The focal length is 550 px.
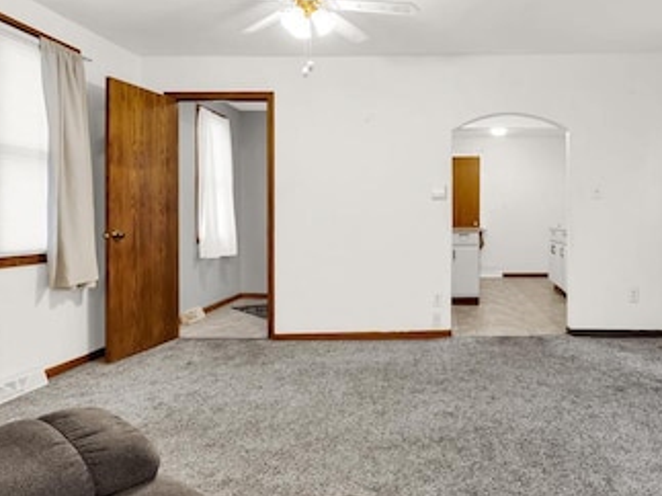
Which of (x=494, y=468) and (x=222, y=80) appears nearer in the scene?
(x=494, y=468)

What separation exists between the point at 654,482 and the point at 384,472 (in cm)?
112

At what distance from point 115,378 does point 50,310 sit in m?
0.66

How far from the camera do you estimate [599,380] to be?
3.39 meters

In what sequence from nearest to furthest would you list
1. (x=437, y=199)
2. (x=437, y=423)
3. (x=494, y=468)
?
(x=494, y=468) → (x=437, y=423) → (x=437, y=199)

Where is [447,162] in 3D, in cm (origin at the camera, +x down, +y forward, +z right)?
(-77, 477, 107)

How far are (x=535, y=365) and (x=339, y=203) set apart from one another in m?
2.21

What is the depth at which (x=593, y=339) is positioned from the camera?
14.8 feet

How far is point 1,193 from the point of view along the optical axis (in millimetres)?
3886

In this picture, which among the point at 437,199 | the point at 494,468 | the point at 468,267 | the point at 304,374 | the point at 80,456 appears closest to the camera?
the point at 80,456

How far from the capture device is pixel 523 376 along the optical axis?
3599 mm

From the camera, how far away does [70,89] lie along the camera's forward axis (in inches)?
167

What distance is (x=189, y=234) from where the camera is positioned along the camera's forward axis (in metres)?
6.47

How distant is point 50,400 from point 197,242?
2.98 metres

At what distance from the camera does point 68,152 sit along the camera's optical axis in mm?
4204

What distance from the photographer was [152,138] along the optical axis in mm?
4913

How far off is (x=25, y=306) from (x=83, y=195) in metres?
0.82

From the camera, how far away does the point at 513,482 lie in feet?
7.14

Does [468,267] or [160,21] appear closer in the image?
[160,21]

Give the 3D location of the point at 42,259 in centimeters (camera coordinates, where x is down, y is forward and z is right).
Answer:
(6, 422, -188)

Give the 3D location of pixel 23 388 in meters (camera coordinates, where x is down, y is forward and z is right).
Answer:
(0.85, 3.89, -1.82)

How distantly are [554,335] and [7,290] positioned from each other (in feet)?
13.5
